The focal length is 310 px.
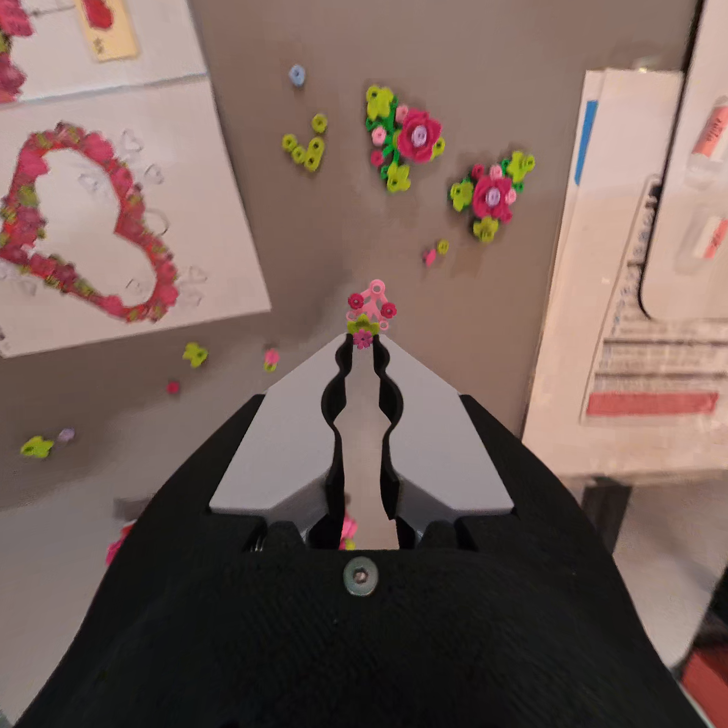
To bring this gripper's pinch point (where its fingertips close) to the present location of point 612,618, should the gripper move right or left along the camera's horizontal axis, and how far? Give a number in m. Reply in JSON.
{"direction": "right", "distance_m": 0.040}

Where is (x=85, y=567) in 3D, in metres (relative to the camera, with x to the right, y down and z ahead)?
(-0.231, 0.169, 0.253)

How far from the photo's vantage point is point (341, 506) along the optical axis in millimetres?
248

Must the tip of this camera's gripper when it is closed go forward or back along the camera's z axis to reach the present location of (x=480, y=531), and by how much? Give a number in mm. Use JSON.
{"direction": "back", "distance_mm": 93}

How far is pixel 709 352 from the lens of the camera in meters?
0.24

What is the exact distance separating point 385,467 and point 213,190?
18.5 cm

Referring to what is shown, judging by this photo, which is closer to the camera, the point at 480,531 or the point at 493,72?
the point at 480,531

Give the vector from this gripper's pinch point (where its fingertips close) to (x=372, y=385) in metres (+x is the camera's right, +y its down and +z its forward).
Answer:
(0.007, 0.029, 0.072)

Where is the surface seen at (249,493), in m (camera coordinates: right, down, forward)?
(-0.025, 0.028, 0.067)

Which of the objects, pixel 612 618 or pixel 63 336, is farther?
pixel 63 336

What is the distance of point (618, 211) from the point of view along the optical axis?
0.20m

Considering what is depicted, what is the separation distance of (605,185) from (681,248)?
7.3 cm

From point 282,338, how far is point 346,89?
0.478 ft

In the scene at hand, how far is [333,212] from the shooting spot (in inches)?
7.30

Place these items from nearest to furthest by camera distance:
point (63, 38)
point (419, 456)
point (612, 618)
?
point (612, 618) → point (419, 456) → point (63, 38)

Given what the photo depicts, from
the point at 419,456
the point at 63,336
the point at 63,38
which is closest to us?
the point at 419,456

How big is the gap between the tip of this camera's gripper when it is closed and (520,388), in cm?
15.2

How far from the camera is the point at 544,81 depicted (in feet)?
0.57

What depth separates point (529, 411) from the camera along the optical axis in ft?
0.79

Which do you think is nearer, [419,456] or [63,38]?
[419,456]

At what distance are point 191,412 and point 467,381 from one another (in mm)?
203

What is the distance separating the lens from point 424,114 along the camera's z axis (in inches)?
6.11

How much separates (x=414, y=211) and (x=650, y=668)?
20.1 centimetres

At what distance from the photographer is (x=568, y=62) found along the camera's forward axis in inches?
6.71

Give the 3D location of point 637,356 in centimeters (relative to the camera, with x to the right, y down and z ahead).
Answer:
(21.0, -0.6, 23.5)

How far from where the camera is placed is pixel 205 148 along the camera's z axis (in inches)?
6.61

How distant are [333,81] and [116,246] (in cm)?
15.4
